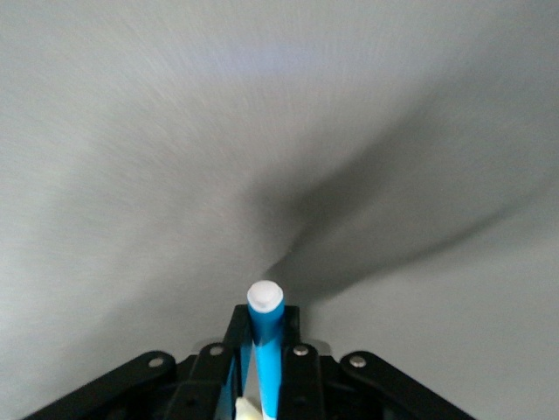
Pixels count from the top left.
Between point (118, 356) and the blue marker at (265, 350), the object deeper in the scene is point (118, 356).
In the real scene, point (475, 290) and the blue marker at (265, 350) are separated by 0.106 m, point to point.
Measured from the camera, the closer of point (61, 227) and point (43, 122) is point (43, 122).
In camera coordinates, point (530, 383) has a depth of 0.201 m.
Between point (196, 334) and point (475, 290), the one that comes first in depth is point (475, 290).
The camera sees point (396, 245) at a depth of 0.152 m.
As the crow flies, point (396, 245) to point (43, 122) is 0.154 m.
